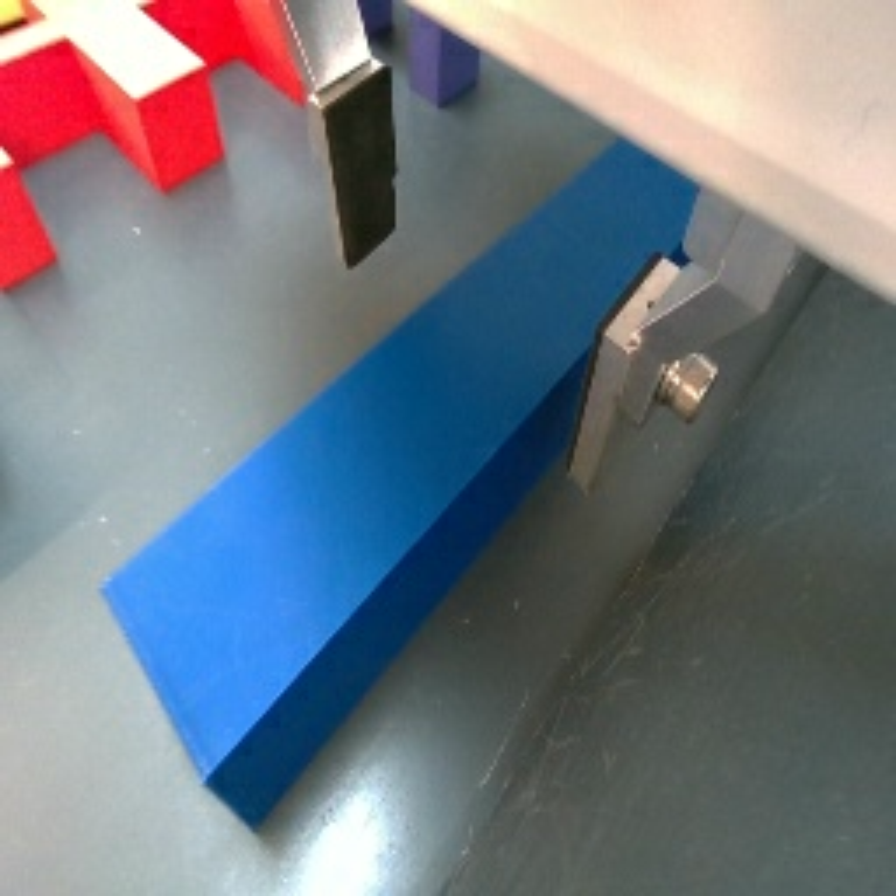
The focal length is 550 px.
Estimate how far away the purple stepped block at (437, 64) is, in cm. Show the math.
True span: about 3.4 cm
Edges: (411, 48), (473, 87)
Span in pixels = sqrt((473 - 411)^2 + (87 - 48)^2) = 73 px
Distance = focal length * true span / span in pixels = 550 * 3.4 / 73 = 25.6 cm
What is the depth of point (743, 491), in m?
0.141
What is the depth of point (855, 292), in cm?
18.0
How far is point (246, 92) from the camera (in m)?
0.258
